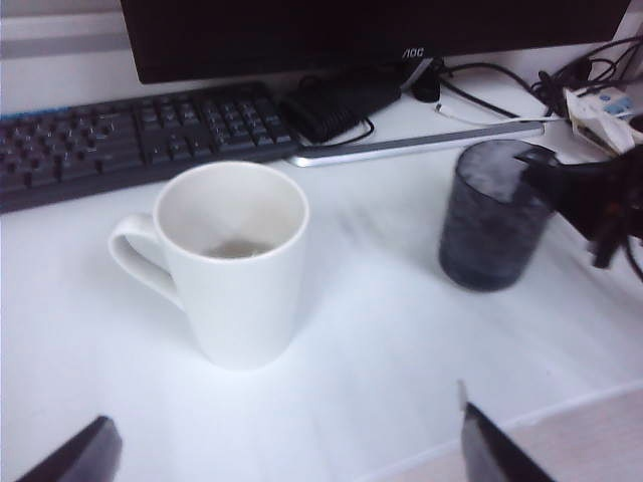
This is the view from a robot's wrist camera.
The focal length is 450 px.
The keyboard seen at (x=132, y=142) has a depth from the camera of 442 millimeters.
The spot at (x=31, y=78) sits 460 millimeters from the camera.
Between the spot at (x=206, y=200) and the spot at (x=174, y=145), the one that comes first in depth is the spot at (x=206, y=200).
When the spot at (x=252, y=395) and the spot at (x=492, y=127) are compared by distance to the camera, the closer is the spot at (x=252, y=395).
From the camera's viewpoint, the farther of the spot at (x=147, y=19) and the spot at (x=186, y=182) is the spot at (x=147, y=19).
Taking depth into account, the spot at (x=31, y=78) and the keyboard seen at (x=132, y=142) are 130 millimeters apart.
